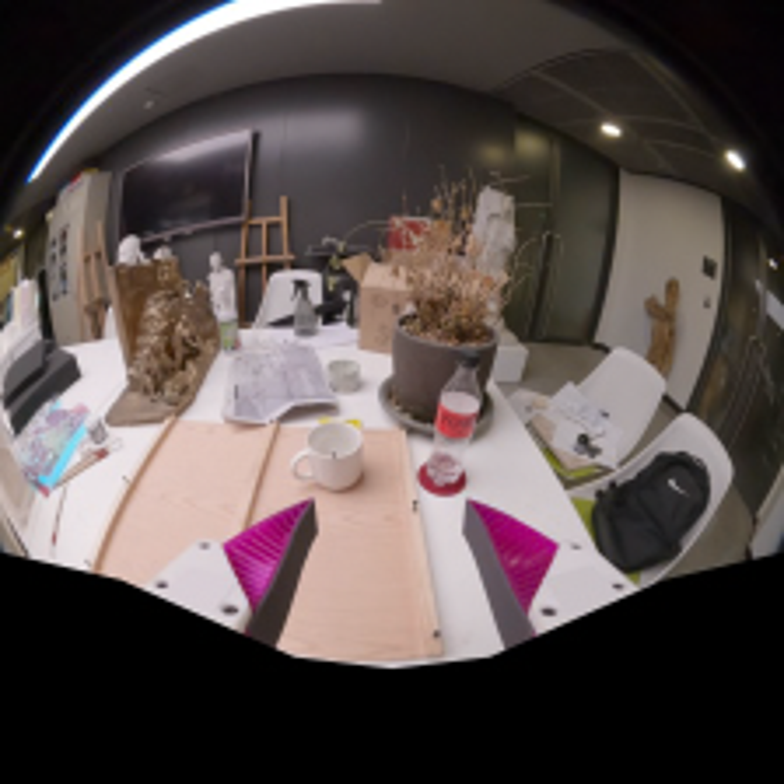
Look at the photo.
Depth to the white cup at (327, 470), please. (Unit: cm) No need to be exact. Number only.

45

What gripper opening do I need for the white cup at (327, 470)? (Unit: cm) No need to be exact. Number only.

10

